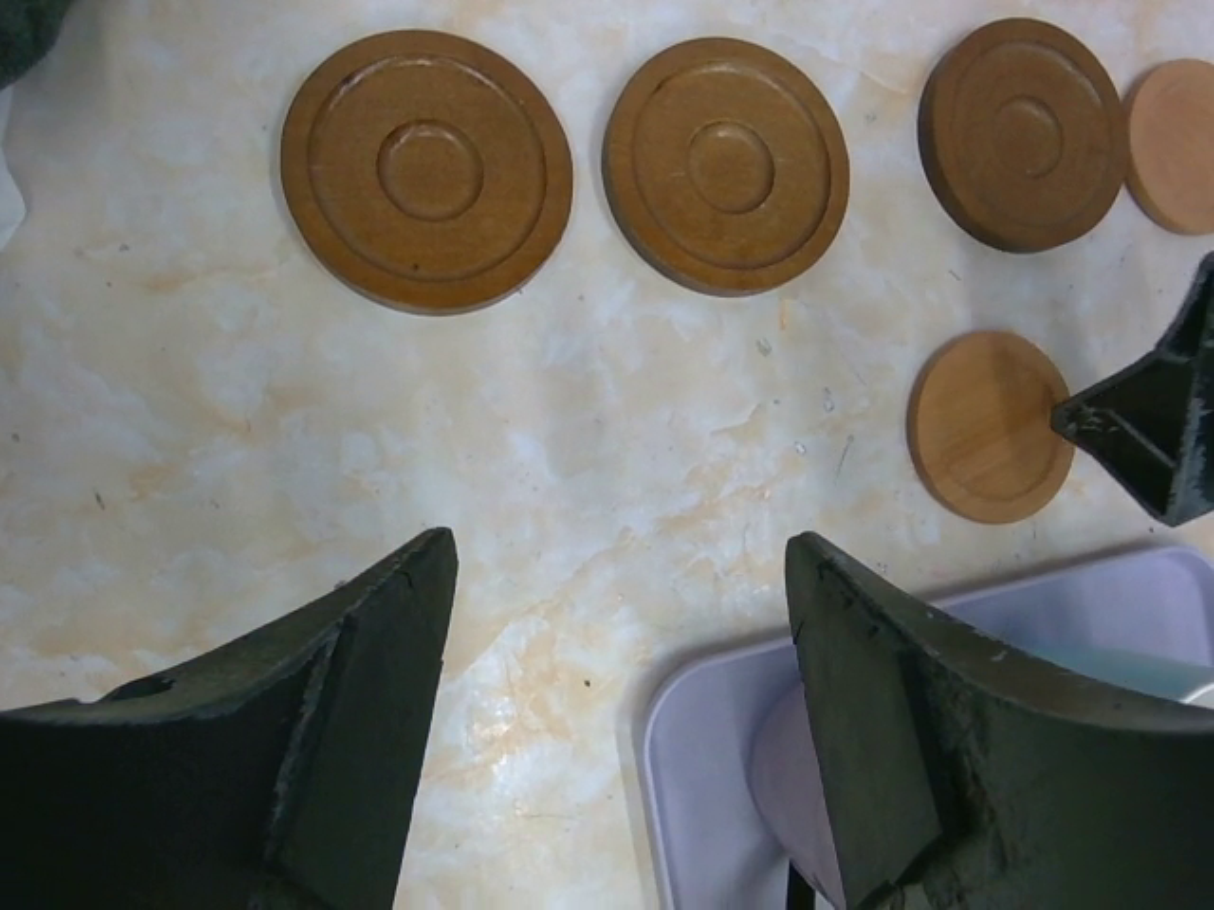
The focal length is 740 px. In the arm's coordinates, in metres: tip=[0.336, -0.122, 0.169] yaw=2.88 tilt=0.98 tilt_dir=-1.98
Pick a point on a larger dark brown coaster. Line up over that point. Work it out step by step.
Larger dark brown coaster: at (1021, 122)
Going straight down, the gripper lands at: (543, 540)
Error right in the image ≈ 0.225 m
Error up in the image ≈ 0.196 m
Image right, in the arm's axes = (cos(yaw), sin(yaw)) = (cos(2.88), sin(2.88)) = (-0.966, 0.259)
Image up, in the arm's axes = (-sin(yaw), cos(yaw)) = (-0.259, -0.966)
Move = error right * image right + error up * image up = 0.225 * (-0.966, 0.259) + 0.196 * (-0.259, -0.966) = (-0.268, -0.131) m
Target = tip + move = (0.336, -0.122) + (-0.268, -0.131) = (0.068, -0.253) m
Length of the move = sqrt((-0.268)^2 + (-0.131)^2) = 0.298 m
Lined up already (within 0.02 m)? 0.298 >= 0.02, so no
